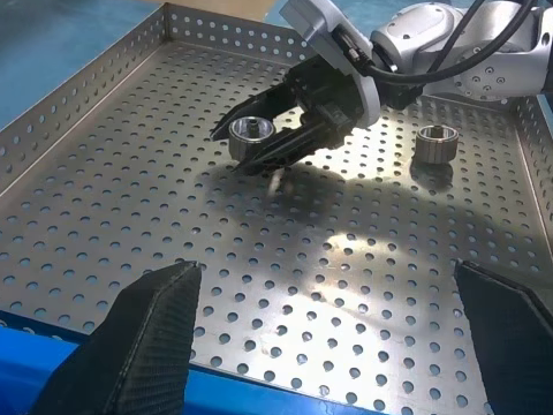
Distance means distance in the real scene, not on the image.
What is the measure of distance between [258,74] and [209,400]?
386 millimetres

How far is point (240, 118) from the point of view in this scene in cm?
37.5

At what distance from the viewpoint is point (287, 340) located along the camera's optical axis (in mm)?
252

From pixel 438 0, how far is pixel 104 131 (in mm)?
612

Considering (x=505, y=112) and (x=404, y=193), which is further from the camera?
(x=505, y=112)

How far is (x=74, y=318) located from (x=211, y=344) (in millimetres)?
79

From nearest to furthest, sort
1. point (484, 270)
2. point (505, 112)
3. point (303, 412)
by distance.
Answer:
point (484, 270), point (303, 412), point (505, 112)

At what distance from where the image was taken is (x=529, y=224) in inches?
13.86

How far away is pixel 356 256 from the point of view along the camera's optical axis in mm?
307

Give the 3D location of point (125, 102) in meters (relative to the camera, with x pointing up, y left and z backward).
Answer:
(0.097, 0.140, -0.424)

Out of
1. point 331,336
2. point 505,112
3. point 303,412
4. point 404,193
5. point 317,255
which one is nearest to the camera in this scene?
point 303,412

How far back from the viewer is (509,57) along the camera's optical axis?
0.32 metres

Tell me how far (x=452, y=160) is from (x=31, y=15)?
1.632 ft

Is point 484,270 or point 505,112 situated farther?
point 505,112

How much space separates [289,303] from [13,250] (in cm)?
17.7

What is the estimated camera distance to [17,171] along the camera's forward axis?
1.080ft

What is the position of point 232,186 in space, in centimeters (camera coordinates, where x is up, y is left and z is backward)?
(1.6, 3.4, -34.9)

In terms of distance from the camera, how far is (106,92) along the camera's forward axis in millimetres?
425

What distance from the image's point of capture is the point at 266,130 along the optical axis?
1.200ft

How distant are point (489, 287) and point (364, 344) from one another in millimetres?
179

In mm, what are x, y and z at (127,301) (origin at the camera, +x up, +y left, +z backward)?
(-17, 27, -81)

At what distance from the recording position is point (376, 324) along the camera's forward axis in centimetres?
26.6

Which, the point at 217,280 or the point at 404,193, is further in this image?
the point at 404,193
